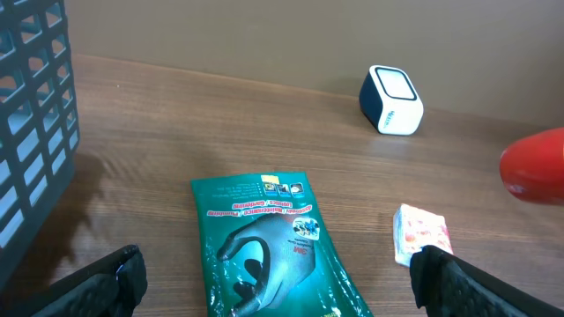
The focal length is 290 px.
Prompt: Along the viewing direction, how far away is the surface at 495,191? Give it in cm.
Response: About 45.8 centimetres from the camera.

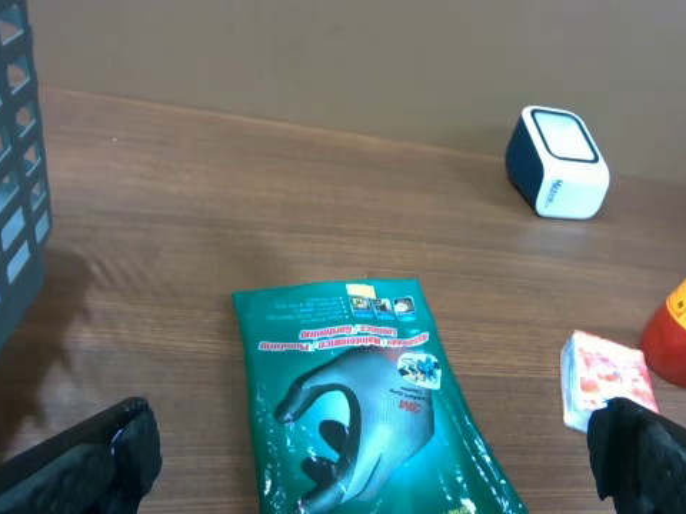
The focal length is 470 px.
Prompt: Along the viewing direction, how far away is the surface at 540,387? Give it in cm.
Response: About 31.4 centimetres from the camera.

